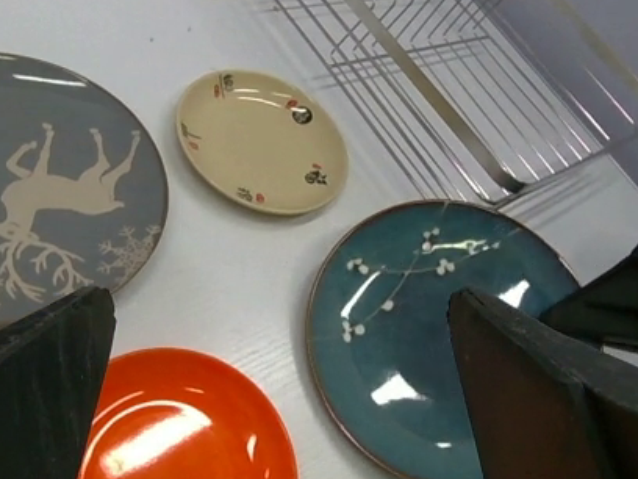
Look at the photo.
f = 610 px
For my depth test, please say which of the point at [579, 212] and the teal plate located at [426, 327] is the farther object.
the point at [579, 212]

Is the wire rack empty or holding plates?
The visible part of the wire rack is empty.

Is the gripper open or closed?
The gripper is open.

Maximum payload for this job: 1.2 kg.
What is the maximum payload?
1.2 kg

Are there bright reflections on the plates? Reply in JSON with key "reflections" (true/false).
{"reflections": true}

